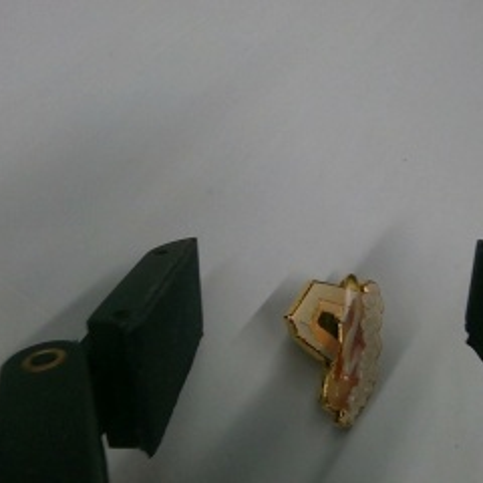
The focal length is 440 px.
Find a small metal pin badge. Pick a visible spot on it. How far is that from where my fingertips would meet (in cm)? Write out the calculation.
Where the fingertips would meet: pixel (335, 270), depth ≈ 11.4 cm
Small metal pin badge: pixel (335, 312), depth ≈ 11.4 cm
Forward = object depth − fingertip depth = 11.4 − 11.4 = 0.0 cm
Right of the fingertips ≈ 0.0 cm
Down from the fingertips ≈ 1.1 cm
Total distance = √(forward² + right² + down²) = √(0.0² + 0.0² + 1.1²) = 1.1 cm
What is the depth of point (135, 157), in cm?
12.9
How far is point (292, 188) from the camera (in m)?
0.138
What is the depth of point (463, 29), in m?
0.188
